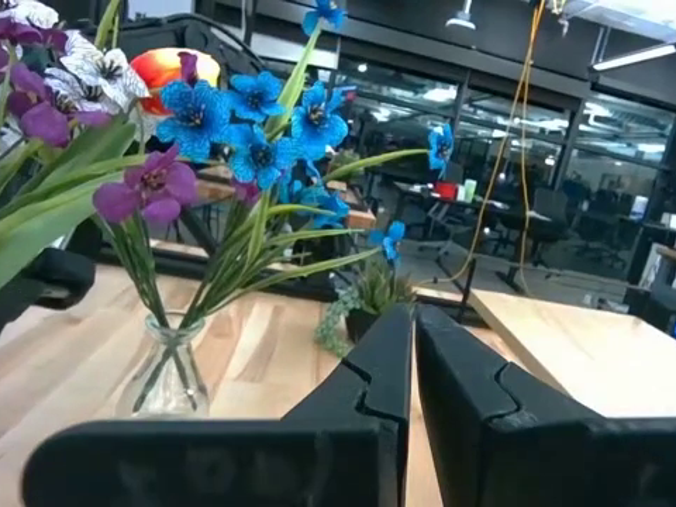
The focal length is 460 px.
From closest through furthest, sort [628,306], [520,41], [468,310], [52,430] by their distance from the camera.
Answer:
[52,430] < [468,310] < [628,306] < [520,41]

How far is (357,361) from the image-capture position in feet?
0.25

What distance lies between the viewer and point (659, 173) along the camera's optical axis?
419.9 centimetres

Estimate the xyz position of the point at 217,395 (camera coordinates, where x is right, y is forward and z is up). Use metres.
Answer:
(-0.115, 0.457, -0.136)

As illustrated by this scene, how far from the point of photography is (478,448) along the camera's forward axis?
0.06 meters

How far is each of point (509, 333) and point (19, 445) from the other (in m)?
0.38

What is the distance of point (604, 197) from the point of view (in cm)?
426.1

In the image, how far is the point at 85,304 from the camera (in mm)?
596

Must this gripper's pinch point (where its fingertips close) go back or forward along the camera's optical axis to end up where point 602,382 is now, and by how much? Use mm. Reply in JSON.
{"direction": "forward", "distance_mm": 185}

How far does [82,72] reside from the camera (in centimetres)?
21.6

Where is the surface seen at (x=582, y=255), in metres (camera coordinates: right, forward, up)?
(2.424, 4.367, -0.022)

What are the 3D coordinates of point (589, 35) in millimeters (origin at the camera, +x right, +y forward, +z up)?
(2289, 3971, 1983)

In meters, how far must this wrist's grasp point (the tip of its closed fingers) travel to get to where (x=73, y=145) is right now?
0.20

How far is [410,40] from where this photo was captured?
406.6 centimetres

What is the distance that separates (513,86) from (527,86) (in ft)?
0.43

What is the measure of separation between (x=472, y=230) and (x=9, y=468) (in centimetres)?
417.4

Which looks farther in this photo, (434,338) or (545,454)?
(434,338)

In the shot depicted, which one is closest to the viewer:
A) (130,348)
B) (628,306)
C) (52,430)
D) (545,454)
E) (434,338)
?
(545,454)

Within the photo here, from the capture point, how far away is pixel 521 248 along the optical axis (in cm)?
425.6

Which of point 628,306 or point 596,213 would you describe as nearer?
point 628,306

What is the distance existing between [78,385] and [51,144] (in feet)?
0.97

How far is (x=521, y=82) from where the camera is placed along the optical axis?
4076mm

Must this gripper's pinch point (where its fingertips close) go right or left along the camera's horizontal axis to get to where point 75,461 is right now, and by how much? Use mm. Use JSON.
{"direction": "left", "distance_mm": 40}

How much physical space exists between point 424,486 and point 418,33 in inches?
169.71

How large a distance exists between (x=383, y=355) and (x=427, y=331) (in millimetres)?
15

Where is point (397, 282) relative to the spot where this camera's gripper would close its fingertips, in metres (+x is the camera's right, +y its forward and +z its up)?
(0.057, 0.477, -0.019)
